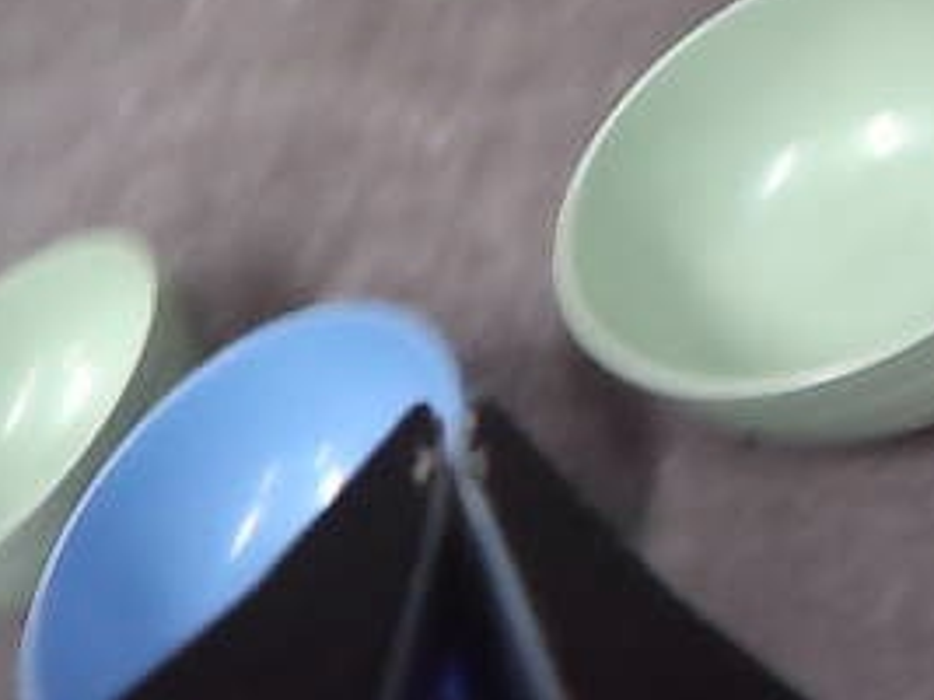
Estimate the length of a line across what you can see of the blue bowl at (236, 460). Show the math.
Physical size ≈ 13.4 cm
Edge pixels: (22, 645), (421, 320)
Size in pixels = sqrt((421 - 22)^2 + (645 - 320)^2) = 515 px
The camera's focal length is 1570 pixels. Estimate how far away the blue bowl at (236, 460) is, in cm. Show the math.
Depth = focal length * physical size / size in pixels = 1570 * 13.4 / 515 = 40.9 cm
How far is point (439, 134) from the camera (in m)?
0.57
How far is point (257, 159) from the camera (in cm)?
63.7
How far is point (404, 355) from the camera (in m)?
0.41
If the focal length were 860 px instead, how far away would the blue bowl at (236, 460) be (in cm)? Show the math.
Depth = focal length * physical size / size in pixels = 860 * 13.4 / 515 = 22.4 cm
